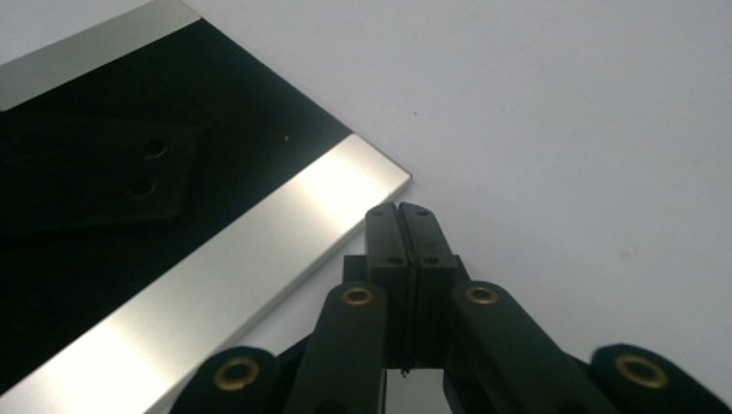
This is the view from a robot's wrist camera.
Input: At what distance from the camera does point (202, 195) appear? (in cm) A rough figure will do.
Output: It's about 13 cm away.
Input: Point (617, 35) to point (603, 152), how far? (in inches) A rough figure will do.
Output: My estimate is 3 in.
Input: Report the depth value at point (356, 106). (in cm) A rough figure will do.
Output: Its depth is about 16 cm.
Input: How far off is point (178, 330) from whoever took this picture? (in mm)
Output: Depth: 109 mm.
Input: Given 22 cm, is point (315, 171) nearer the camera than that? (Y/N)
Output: Y
